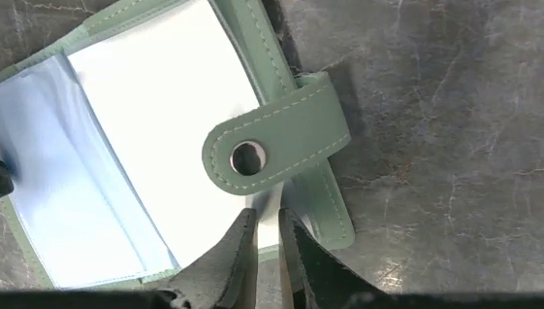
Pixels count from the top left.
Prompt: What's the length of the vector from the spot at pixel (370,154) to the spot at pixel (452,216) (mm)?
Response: roughly 34 mm

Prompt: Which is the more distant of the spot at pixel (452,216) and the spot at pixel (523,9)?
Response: the spot at pixel (452,216)

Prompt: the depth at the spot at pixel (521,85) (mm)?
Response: roughly 114 mm

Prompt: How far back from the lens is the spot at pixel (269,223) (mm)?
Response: roughly 156 mm

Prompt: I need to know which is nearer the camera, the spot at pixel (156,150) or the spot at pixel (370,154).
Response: the spot at pixel (370,154)

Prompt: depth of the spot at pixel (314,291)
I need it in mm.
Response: roughly 75 mm

